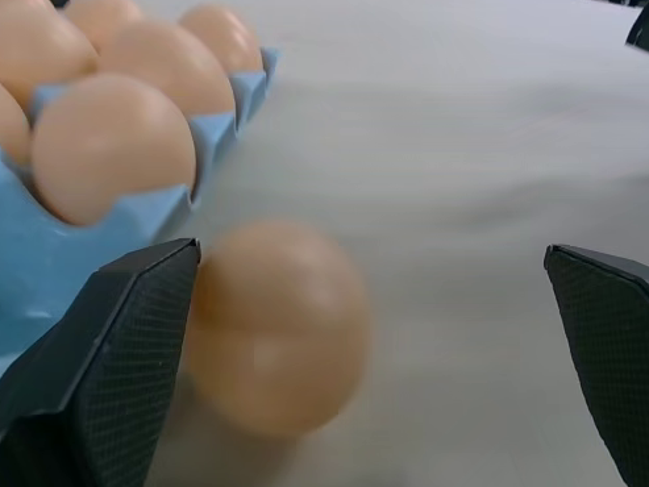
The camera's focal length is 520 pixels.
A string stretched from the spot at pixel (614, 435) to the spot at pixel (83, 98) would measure 14 centimetres.
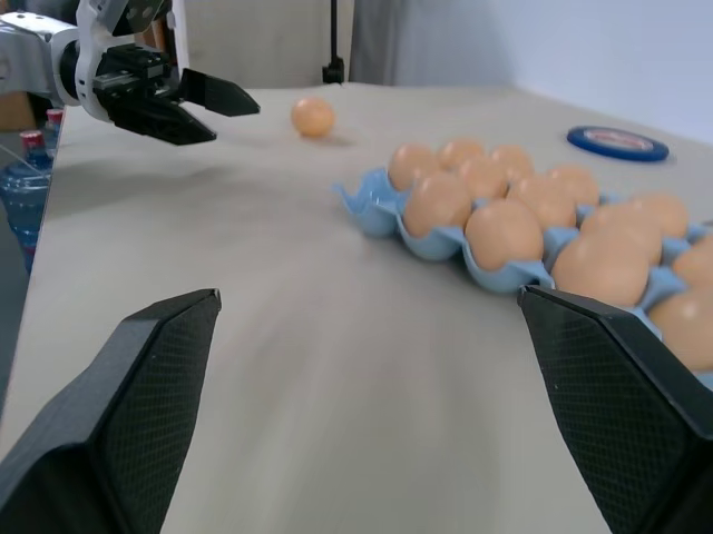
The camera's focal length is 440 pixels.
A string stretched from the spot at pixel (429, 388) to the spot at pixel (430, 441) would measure 3 centimetres.
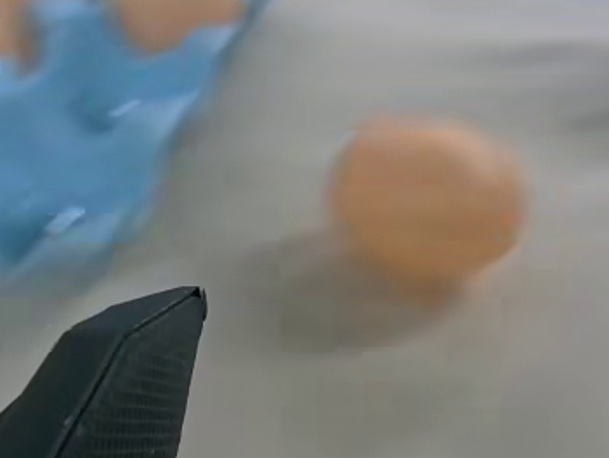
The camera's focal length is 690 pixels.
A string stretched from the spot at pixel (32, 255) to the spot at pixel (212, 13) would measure 11 centimetres.
